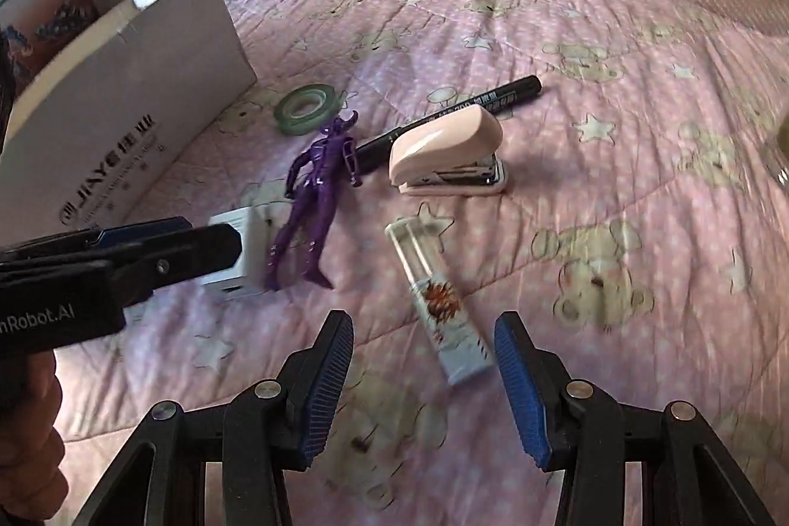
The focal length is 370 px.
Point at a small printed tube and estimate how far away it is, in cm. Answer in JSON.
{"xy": [463, 354], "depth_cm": 13.6}
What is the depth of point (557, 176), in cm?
18.9
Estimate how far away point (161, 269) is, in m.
0.100
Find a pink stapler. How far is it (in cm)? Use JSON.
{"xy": [447, 155], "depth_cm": 16.8}
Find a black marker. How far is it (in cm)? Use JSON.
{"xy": [371, 153], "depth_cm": 20.2}
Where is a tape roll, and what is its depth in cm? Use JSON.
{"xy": [305, 107], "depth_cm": 24.5}
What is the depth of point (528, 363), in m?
0.082
